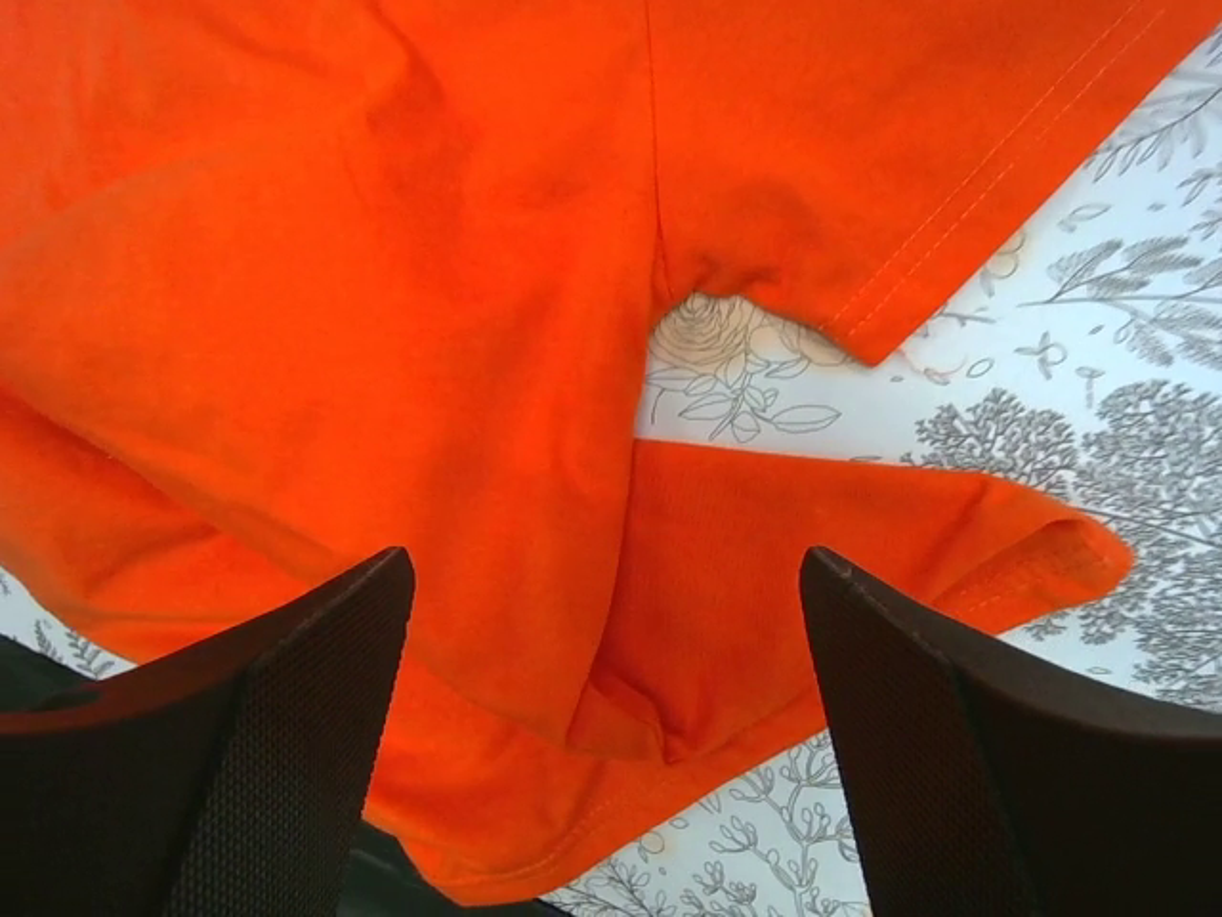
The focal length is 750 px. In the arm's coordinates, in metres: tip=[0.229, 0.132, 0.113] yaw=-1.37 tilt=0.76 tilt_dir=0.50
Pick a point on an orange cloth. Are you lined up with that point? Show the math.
Orange cloth: pixel (346, 258)
Spot straight below the gripper: (691, 480)
Offset right in the picture: about -0.108 m
Offset up in the picture: about 0.071 m
Picture right, in the arm's axes = (cos(yaw), sin(yaw)) = (cos(-1.37), sin(-1.37)) = (0.199, -0.980)
Picture up, in the arm's axes = (-sin(yaw), cos(yaw)) = (0.980, 0.199)
Move = offset right * picture right + offset up * picture up = -0.108 * (0.199, -0.980) + 0.071 * (0.980, 0.199) = (0.048, 0.120) m
New position = tip + move = (0.229, 0.132) + (0.048, 0.120) = (0.277, 0.252) m
Length of the move = sqrt(0.048^2 + 0.120^2) = 0.129 m
Lined up (within 0.02 m)? 0.129 >= 0.02, so no
